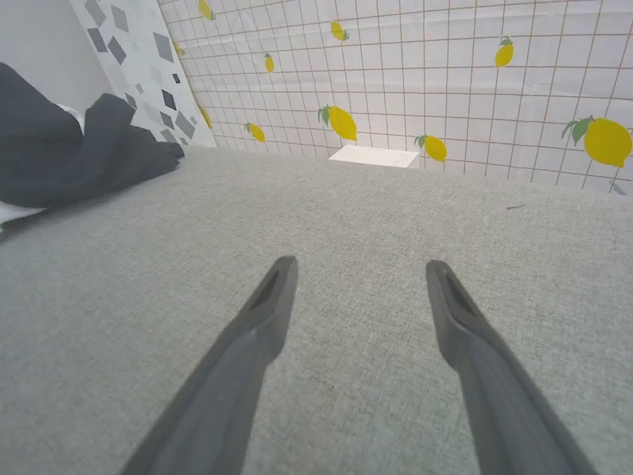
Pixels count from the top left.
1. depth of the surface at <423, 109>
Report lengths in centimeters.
68.7
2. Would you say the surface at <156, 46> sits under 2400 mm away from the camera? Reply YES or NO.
YES
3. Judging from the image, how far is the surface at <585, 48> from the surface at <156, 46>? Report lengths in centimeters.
114.5
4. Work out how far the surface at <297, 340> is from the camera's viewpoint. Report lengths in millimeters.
157
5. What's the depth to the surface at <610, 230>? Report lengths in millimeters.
171
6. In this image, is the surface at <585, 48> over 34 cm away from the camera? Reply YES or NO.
YES
